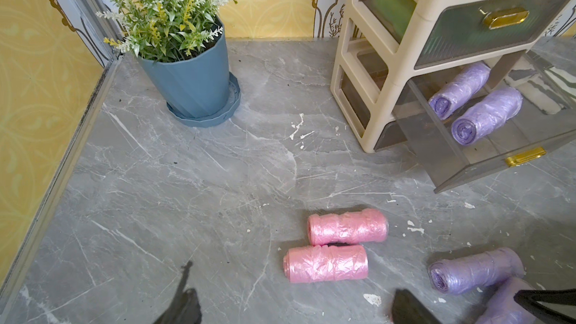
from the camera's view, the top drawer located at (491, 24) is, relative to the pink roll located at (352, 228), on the right.
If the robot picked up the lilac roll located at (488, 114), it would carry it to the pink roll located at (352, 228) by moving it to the left in the frame.
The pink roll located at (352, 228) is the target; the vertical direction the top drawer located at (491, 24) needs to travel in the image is down.
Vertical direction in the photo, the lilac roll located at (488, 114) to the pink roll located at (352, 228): down.
